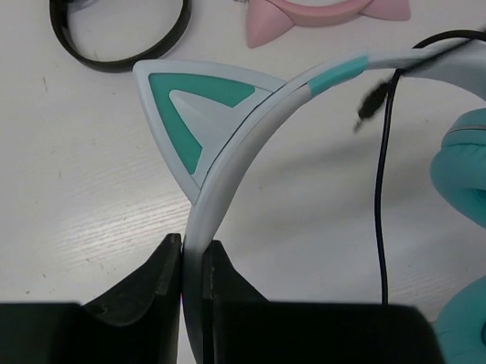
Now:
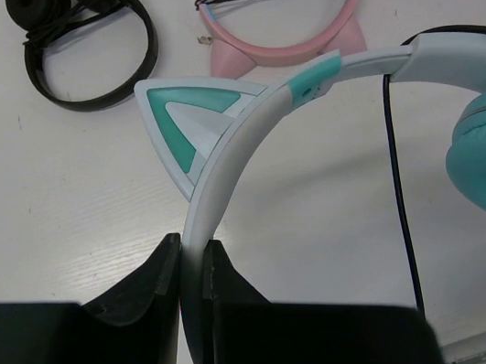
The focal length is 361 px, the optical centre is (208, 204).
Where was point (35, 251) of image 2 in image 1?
[66, 216]
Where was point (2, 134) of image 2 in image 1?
[27, 96]
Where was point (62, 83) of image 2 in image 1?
[89, 42]
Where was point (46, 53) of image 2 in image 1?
[71, 9]
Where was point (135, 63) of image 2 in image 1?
[168, 21]
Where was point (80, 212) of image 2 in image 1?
[112, 177]
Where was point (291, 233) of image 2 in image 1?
[327, 199]
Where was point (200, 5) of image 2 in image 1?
out of view
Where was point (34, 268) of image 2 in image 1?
[66, 234]
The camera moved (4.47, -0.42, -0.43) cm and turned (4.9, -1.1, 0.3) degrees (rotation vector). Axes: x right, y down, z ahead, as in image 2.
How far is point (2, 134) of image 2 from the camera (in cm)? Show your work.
Match in image 1: (27, 96)
Lens distortion: small
With the camera's turn undone = (27, 96) rotated by (-4.9, 1.1, -0.3) degrees = (39, 131)
Shift in x = 39 − 2 = 37 px
Pixels from centre = 39 − 208 = -169 px
Depth = (focal length × move right − pixels from centre × move ahead) / shift = (361 × 4.47 − (-169) × (-0.43)) / 37 = (1613.67 − 72.67) / 37 = 1541 / 37 = 41.6 cm
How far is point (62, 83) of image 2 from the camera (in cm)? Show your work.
Match in image 1: (89, 42)
Lens distortion: small
With the camera's turn undone = (89, 42) rotated by (-4.9, 1.1, -0.3) degrees = (100, 79)
Shift in x = 100 − 62 = 38 px
Pixels from centre = 100 − 208 = -108 px
Depth = (focal length × move right − pixels from centre × move ahead) / shift = (361 × 4.47 − (-108) × (-0.43)) / 38 = (1613.67 − 46.44) / 38 = 1567.23 / 38 = 41.2 cm
